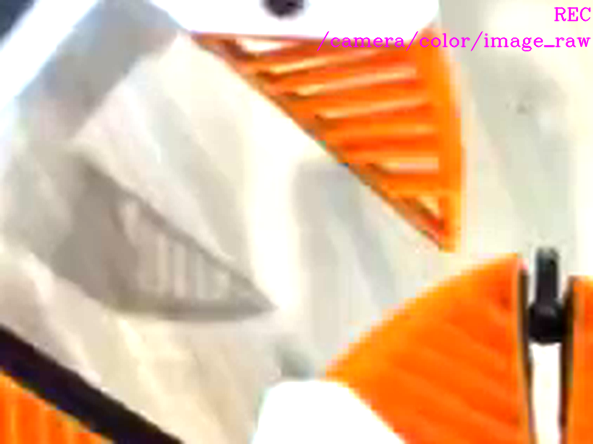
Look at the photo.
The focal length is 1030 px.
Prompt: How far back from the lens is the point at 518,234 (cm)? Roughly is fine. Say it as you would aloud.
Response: Forty-two centimetres.

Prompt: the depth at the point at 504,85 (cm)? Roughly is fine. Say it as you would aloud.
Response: Forty centimetres.

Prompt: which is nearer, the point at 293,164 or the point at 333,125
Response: The point at 333,125.

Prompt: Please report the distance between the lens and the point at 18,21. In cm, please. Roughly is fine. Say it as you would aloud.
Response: Twenty-one centimetres.

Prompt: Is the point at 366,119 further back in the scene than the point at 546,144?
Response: No.

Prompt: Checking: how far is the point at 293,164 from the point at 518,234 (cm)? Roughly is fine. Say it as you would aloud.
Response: Ten centimetres.

